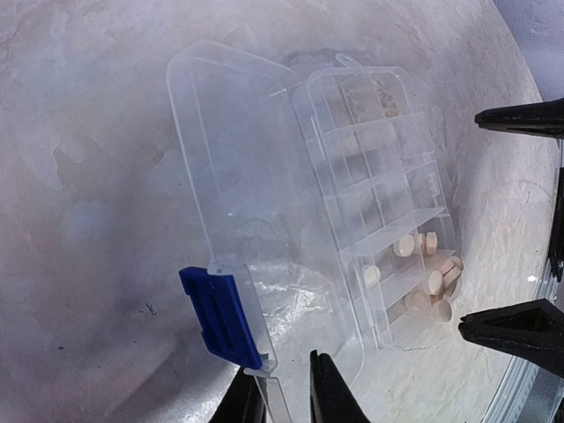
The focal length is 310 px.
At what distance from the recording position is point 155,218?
0.101 meters

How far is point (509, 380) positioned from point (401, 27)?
1.156ft

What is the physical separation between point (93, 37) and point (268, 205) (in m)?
0.098

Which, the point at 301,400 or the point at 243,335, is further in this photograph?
the point at 301,400

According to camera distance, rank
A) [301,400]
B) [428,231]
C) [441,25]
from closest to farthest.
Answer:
[301,400] → [428,231] → [441,25]

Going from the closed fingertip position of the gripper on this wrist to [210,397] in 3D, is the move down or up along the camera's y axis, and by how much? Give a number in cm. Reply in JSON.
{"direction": "down", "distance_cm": 2.1}

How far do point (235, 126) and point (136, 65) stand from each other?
0.152 ft

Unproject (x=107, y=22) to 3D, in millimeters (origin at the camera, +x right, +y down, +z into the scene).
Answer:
(-70, -75, 94)

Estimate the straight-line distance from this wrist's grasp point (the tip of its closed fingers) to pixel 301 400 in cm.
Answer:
4.4

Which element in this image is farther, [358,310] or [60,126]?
[358,310]

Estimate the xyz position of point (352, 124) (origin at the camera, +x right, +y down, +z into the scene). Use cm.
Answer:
(3.4, -4.2, 14.5)

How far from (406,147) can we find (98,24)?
163 mm

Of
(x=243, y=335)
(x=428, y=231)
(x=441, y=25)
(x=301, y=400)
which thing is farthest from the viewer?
(x=441, y=25)

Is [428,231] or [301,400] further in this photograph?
[428,231]

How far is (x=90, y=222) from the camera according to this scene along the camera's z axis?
9.0cm

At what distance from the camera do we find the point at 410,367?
0.156 metres

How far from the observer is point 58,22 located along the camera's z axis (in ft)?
0.275

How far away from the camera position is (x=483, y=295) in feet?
0.659

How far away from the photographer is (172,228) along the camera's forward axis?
0.104 meters

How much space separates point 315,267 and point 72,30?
0.140 m

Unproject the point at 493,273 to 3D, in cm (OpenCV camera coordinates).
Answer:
(17.2, 5.0, 21.1)

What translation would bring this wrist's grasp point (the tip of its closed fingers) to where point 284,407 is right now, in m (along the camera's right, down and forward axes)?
(-0.001, 0.035, 0.023)

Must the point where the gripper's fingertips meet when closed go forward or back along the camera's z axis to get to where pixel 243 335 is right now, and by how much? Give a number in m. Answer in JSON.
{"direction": "back", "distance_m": 0.028}

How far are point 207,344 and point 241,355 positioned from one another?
0.037 feet

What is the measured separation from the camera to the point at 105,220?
93 mm

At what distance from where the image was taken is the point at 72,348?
0.083 m

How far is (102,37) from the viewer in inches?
3.66
